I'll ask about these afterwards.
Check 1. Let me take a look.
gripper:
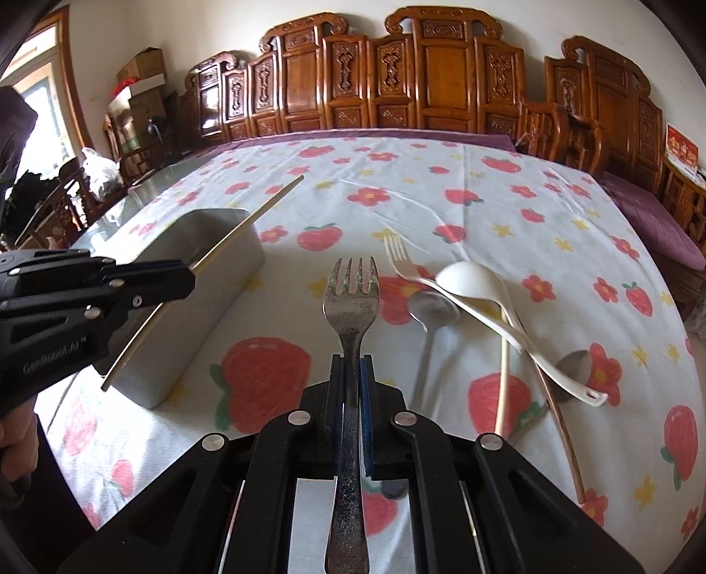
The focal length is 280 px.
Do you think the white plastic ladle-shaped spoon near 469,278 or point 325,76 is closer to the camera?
white plastic ladle-shaped spoon near 469,278
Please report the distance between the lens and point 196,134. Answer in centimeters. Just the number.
146.6
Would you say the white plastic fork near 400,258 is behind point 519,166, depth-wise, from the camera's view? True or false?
false
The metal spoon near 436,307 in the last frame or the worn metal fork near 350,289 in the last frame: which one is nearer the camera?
worn metal fork
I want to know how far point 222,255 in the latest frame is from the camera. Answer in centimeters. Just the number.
21.6
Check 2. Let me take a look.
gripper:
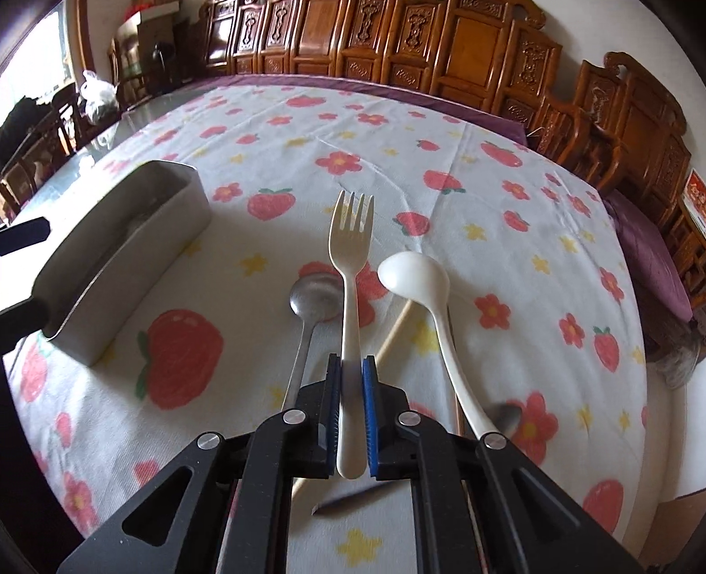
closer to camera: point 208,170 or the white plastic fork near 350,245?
white plastic fork near 350,245
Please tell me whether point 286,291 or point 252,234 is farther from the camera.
point 252,234
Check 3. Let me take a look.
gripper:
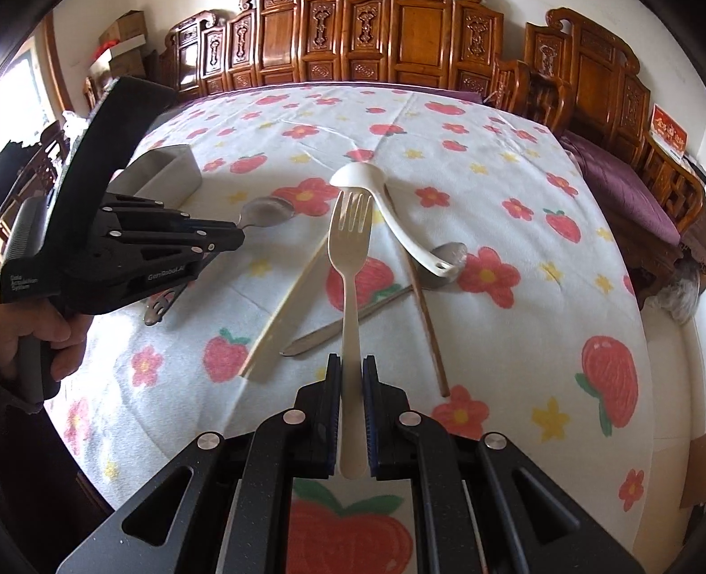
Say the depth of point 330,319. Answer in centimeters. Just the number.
17.6
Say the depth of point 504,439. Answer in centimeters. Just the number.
6.3
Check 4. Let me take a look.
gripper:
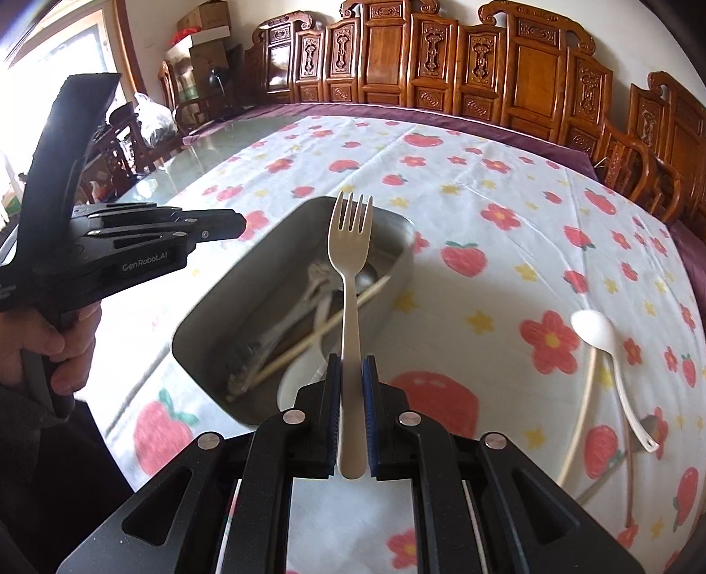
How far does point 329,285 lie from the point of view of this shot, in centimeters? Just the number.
24.3
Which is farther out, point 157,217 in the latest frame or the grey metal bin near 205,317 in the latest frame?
grey metal bin near 205,317 in the latest frame
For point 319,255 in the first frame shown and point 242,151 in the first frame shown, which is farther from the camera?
point 242,151 in the first frame shown
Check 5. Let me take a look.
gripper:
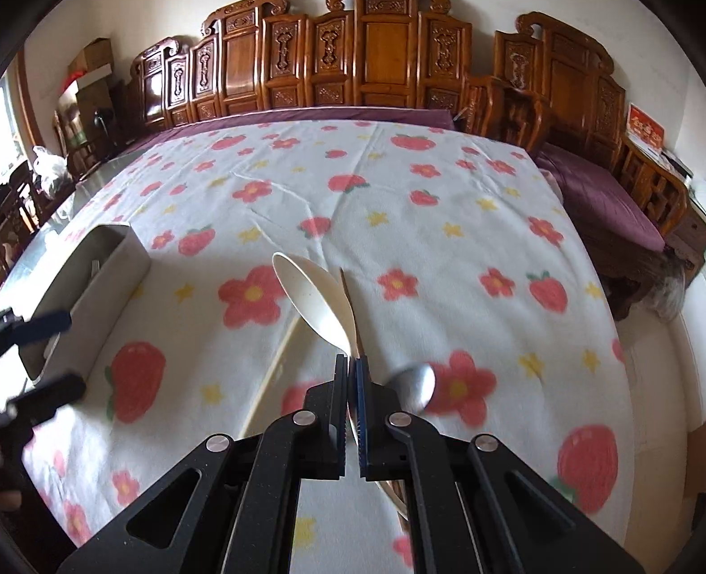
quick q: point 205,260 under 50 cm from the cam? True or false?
true
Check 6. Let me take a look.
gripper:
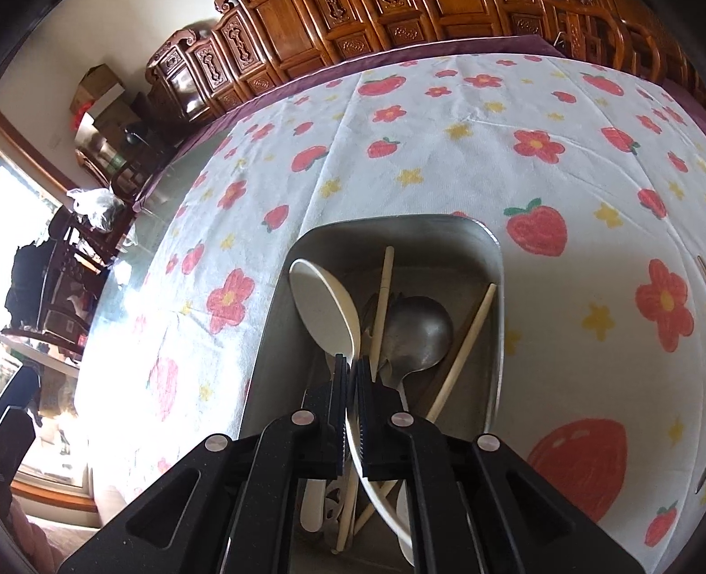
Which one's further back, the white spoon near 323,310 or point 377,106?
point 377,106
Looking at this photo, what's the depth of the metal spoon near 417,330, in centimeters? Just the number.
16.3
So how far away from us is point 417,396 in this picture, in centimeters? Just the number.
14.6
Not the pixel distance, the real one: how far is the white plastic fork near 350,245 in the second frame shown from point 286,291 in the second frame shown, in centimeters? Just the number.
6.7
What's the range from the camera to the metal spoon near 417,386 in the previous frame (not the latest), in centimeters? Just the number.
15.9
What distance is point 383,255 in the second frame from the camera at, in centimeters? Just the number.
23.0
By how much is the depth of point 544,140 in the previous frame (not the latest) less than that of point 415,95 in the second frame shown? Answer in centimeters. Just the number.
38.5
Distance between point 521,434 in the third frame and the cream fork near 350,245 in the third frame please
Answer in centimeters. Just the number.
15.6
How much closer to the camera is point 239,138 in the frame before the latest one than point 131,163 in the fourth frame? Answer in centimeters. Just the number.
57.1
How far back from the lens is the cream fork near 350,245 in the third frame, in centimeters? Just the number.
16.5
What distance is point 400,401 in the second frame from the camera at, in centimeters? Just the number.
9.1
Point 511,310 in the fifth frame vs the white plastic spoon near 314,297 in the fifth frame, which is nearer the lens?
white plastic spoon near 314,297 in the fifth frame
